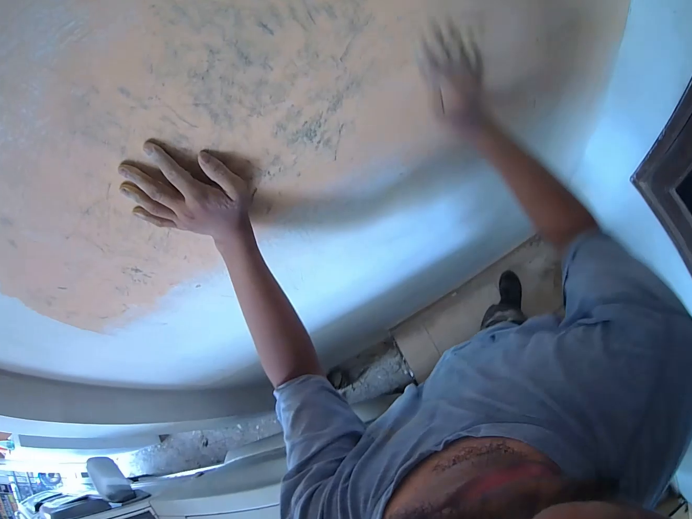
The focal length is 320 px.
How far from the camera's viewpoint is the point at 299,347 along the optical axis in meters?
0.426

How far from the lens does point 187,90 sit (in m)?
0.238

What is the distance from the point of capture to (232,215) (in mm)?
351

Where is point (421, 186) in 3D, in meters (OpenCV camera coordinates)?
(0.135, -0.129, 0.552)

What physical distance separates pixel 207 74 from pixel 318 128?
149mm

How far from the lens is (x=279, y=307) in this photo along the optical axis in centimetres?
42.4

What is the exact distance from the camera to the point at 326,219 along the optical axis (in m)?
0.520

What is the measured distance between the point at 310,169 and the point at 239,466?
1218 mm

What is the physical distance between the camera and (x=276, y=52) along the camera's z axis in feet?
0.807

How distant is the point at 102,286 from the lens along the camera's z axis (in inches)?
15.50

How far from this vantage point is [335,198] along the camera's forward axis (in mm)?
485

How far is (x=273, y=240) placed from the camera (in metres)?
0.500

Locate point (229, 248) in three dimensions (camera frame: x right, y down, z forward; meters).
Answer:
(-0.147, -0.013, 0.386)

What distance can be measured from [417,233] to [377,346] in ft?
3.658

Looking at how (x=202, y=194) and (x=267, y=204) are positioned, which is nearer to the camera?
(x=202, y=194)

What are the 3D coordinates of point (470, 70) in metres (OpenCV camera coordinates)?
(0.157, -0.237, 0.331)

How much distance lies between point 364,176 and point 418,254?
0.462 metres

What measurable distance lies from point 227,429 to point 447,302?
1.917m

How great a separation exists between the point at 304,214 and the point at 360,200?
0.319ft
